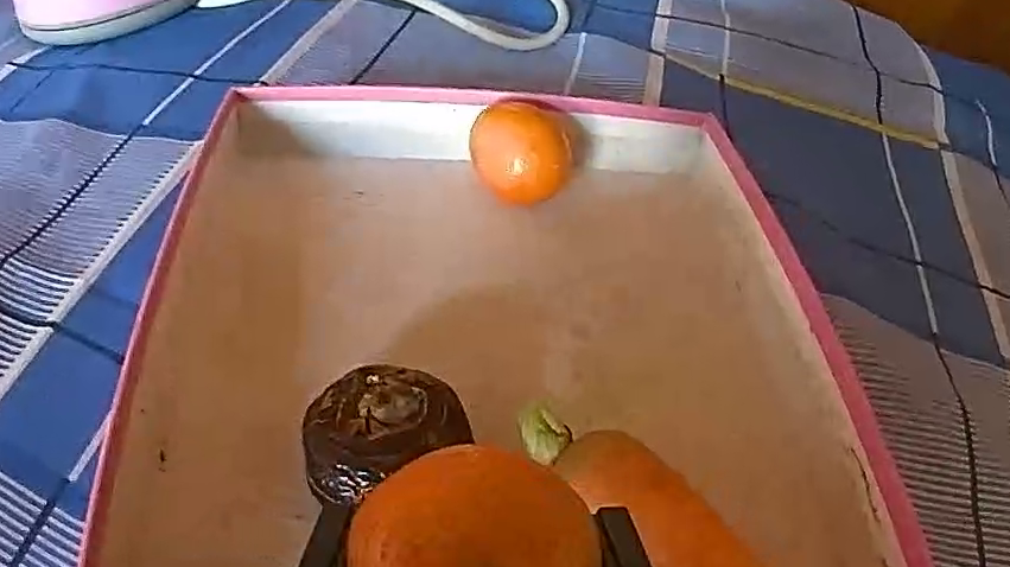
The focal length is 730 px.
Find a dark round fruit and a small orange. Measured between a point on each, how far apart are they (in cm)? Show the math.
Dark round fruit: at (383, 429), depth ≈ 16.8 cm
Small orange: at (521, 151), depth ≈ 24.8 cm
Gap in the image plane ≈ 9.3 cm
Depth gap = 24.8 - 16.8 = 8.0 cm
Total distance = √(gap in the image plane² + depth gap²) = √(9.3² + 8.0²) = 12.3 cm
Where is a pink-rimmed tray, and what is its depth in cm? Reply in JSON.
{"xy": [146, 337], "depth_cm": 17.7}
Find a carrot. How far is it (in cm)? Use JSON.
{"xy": [698, 552], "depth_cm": 15.0}
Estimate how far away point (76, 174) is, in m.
0.27
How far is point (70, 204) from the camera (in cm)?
25.7
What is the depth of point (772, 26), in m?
0.40
